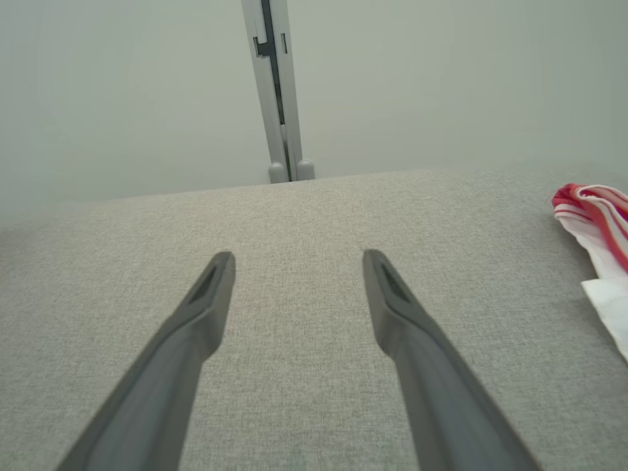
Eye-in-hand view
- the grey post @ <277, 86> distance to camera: 27.0 in
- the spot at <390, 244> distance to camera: 11.4 in
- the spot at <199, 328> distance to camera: 3.0 in
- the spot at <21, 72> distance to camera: 24.3 in
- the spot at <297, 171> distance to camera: 31.3 in
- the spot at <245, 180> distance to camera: 31.6 in
